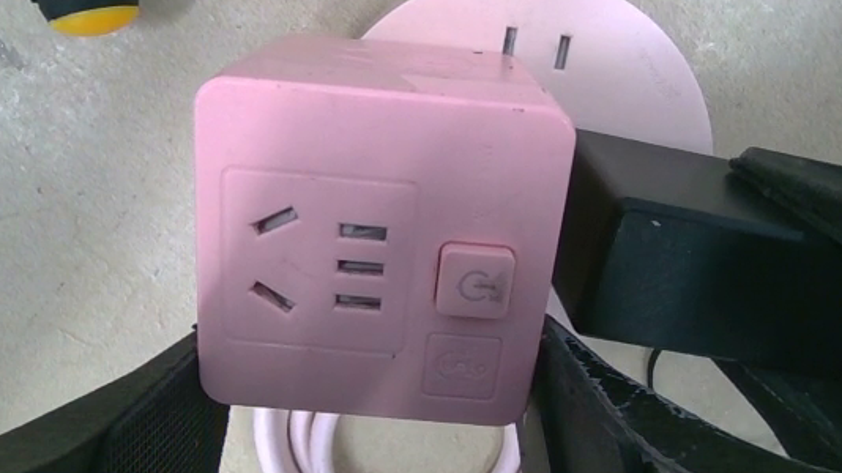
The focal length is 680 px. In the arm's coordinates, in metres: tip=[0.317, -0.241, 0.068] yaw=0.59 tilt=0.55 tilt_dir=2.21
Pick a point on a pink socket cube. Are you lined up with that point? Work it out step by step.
Pink socket cube: at (383, 150)
Going straight down, the gripper lands at: (384, 323)
Error right in the image ≈ 0.003 m
Error up in the image ≈ 0.046 m
Image right, in the arm's axes = (cos(yaw), sin(yaw)) = (cos(0.59), sin(0.59)) = (0.831, 0.556)
Image up, in the arm's axes = (-sin(yaw), cos(yaw)) = (-0.556, 0.831)
Move = error right × image right + error up × image up = 0.003 × (0.831, 0.556) + 0.046 × (-0.556, 0.831) = (-0.023, 0.040) m
Goal = tip + move = (0.317, -0.241) + (-0.023, 0.040) = (0.294, -0.201) m
Length of the move = √((-0.023)² + 0.040²) = 0.046 m
Lined up (within 0.02 m)? 0.046 ≥ 0.02, so no
